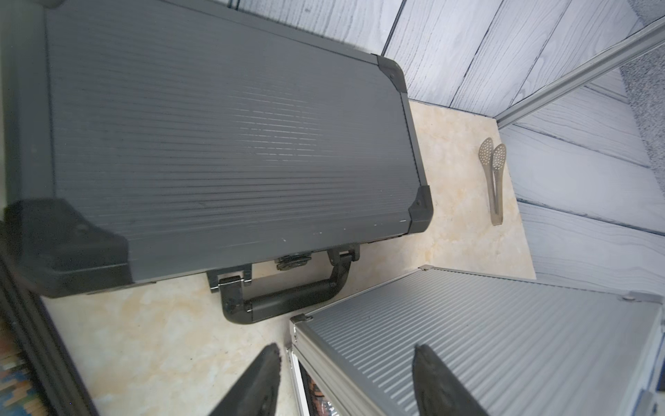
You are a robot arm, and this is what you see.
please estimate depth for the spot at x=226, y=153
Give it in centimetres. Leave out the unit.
17.5

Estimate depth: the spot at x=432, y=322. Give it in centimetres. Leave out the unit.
18.7

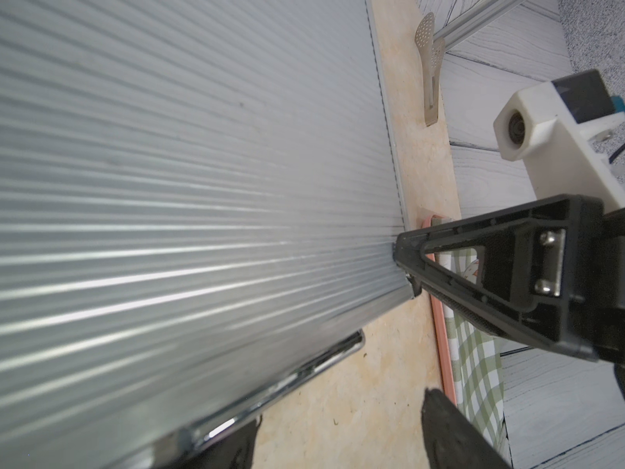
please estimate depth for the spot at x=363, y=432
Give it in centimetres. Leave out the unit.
18.6

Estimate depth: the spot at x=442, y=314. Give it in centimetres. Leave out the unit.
30.1

